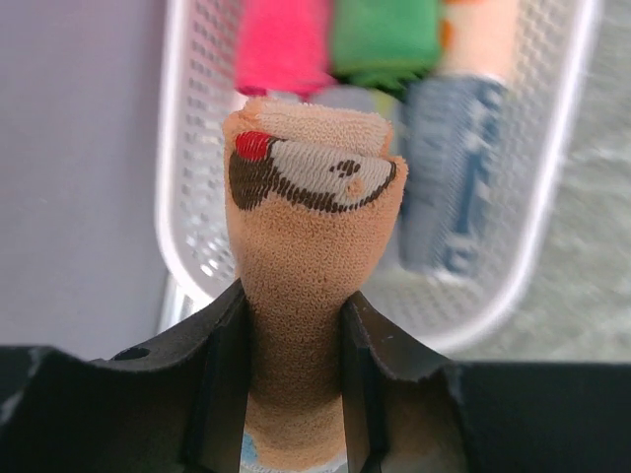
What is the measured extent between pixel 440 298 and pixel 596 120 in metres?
0.196

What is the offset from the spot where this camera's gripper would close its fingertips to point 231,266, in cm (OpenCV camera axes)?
(-5.4, 0.2, 13.2)

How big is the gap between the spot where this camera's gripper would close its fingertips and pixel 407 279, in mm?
167

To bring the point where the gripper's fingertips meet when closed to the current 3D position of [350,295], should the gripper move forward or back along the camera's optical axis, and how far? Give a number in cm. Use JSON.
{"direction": "back", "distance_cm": 3.2}

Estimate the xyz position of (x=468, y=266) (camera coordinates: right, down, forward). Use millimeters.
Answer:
(106, 19, 264)

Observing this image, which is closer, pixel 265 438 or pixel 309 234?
pixel 309 234

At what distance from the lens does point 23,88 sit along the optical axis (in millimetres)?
156

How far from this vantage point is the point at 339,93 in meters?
0.258

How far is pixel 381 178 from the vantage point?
105 millimetres

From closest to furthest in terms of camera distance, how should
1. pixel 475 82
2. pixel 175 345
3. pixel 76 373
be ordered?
pixel 76 373, pixel 175 345, pixel 475 82

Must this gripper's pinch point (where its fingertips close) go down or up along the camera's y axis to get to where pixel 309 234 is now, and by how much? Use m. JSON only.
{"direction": "up", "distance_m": 0.019}

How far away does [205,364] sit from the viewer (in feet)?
0.254

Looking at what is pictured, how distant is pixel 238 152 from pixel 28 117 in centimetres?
12.1

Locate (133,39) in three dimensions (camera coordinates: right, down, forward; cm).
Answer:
(-10.2, -11.3, 21.6)

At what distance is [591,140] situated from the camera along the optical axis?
307 mm

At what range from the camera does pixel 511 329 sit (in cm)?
33.5

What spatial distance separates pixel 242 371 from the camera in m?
0.112

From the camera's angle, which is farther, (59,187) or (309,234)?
(59,187)

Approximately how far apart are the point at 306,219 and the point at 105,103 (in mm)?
168

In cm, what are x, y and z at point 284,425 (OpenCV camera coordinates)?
(-1.0, 6.2, 12.7)

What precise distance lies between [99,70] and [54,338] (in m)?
0.152

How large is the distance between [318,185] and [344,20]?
20.0 centimetres

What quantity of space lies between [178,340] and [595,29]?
1.222 feet

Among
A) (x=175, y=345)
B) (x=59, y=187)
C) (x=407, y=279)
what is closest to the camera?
(x=175, y=345)

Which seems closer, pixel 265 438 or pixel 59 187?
pixel 265 438

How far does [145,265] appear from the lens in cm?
30.6

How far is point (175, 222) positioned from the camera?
0.823ft
